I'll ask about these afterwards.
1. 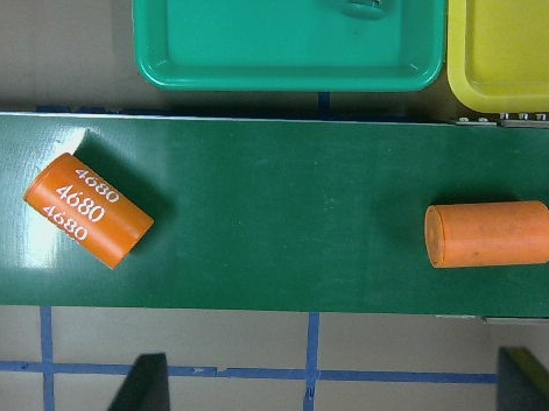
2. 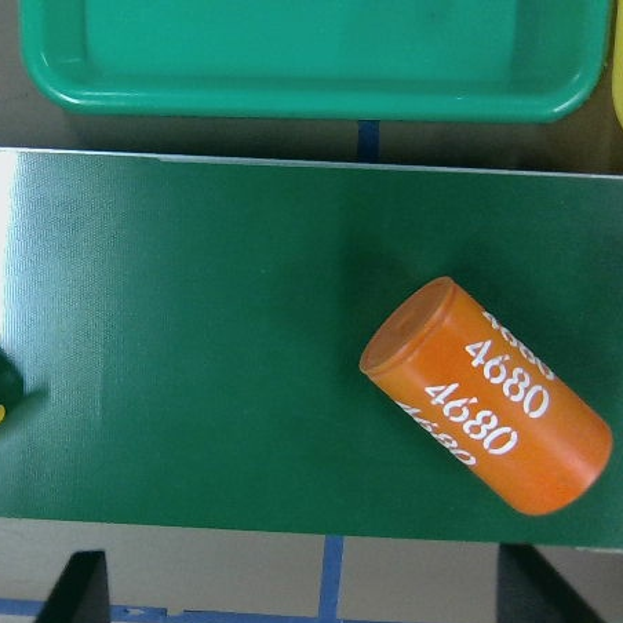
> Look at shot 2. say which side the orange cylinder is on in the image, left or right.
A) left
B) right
B
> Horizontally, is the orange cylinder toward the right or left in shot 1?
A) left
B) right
A
